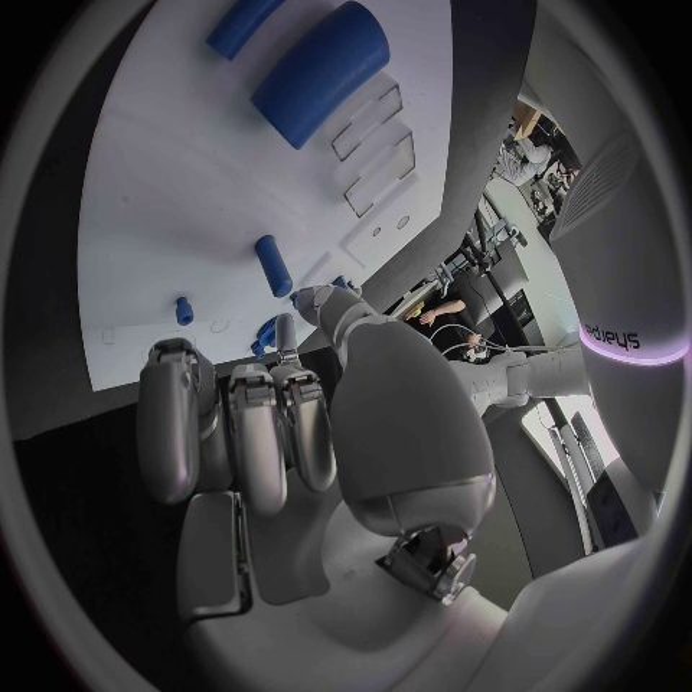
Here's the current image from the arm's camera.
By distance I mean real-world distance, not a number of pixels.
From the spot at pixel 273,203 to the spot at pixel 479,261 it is 38 in.
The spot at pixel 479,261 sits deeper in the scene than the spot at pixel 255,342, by 18 in.
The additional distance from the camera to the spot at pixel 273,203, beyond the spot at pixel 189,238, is 1 in.
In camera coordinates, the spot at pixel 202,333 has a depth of 7 in.
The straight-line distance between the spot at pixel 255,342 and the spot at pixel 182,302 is 7 in.
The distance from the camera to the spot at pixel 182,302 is 5 in.
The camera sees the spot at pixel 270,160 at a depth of 4 in.
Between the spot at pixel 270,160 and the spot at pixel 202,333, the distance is 7 in.
